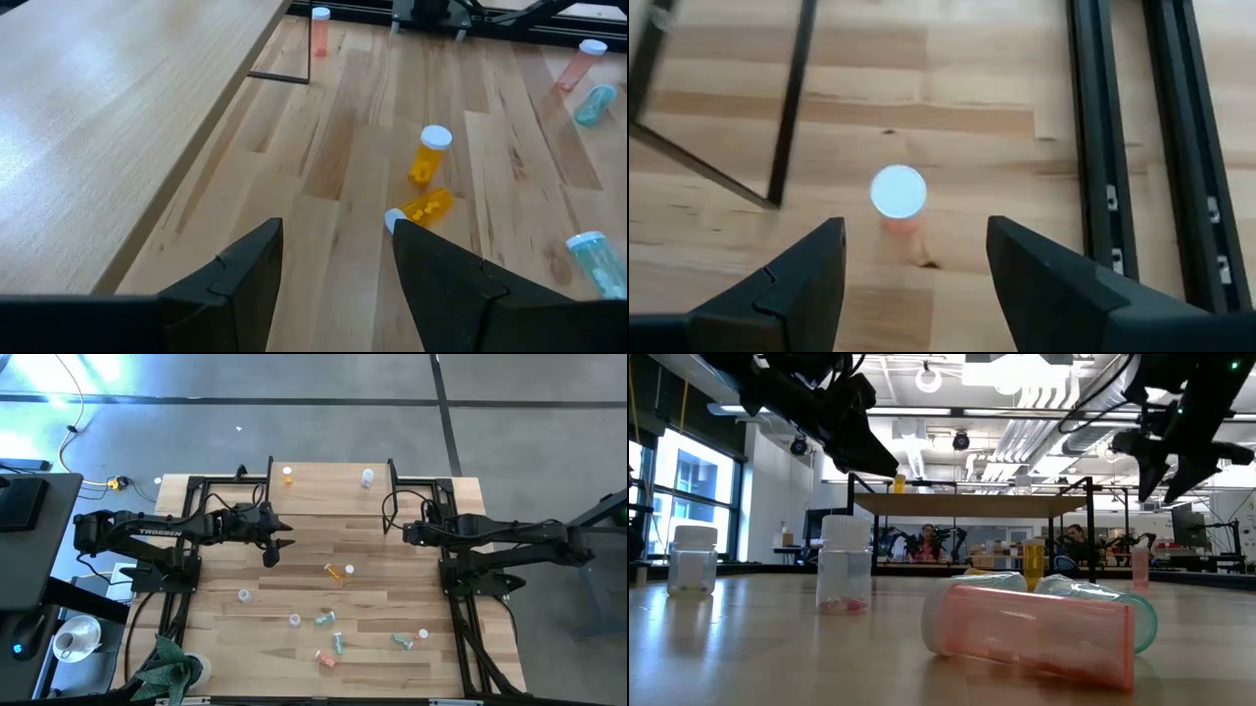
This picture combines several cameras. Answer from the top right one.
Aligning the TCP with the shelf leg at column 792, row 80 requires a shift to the left.
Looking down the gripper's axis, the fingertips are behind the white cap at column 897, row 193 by 7.3 cm.
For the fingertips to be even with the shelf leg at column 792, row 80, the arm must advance 18.8 cm.
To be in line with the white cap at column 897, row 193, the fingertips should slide 0.5 cm to the left.
